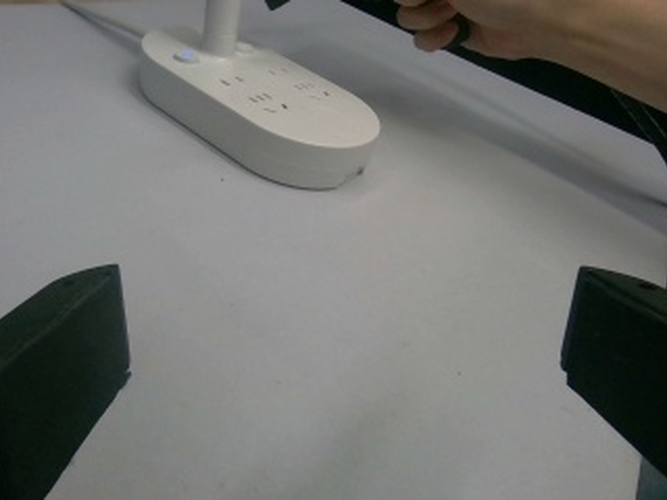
The range from the camera to the surface at [588, 90] is 54.7 centimeters.
Comparing how far the surface at [169, 263] and the surface at [565, 38] are from the camera, the nearer is the surface at [169, 263].
Measured from the camera, the farther of the surface at [415, 130] and the surface at [484, 386] is the surface at [415, 130].
Along the camera's viewing axis, the surface at [355, 394] is 17.7 centimeters out.
Judging by eye, the surface at [157, 194] is 22.9 centimeters from the camera.
